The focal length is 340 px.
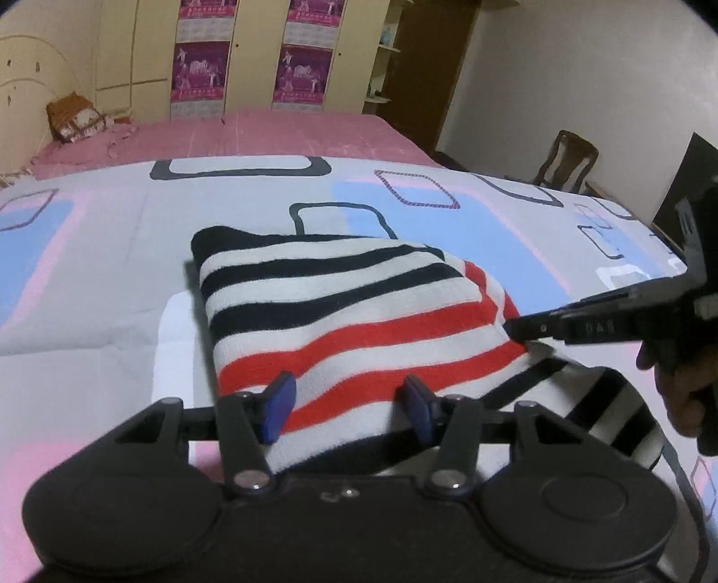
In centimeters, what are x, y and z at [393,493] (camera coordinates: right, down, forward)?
(0.8, 3.6, 5.7)

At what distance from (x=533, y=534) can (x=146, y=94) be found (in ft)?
8.593

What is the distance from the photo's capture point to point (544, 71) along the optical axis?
197.6 centimetres

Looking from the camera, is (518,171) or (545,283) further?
(518,171)

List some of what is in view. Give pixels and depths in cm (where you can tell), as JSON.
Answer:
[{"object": "small garment", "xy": [341, 305], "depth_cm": 19.4}, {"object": "pink sheet", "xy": [278, 135], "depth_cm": 130.2}, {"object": "patterned bed cover", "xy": [112, 278], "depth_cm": 21.4}, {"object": "wooden chair", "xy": [568, 159], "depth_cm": 202.0}, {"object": "brown pillow", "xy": [76, 117]}]

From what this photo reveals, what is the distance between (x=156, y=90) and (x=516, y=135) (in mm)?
2957

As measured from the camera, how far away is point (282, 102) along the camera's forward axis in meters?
2.110

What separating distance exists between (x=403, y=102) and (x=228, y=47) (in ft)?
6.003

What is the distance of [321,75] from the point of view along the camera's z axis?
206.0cm

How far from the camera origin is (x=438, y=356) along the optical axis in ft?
0.588

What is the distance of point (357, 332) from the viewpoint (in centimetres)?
17.7

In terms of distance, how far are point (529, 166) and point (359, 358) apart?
9.865ft

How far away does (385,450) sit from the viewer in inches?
4.94

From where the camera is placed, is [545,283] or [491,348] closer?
[491,348]

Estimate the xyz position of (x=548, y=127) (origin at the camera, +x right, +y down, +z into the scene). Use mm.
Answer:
(1645, -1479, 2135)

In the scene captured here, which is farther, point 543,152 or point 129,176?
point 543,152

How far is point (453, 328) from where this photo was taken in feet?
0.646

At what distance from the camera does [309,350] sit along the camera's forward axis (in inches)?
6.51
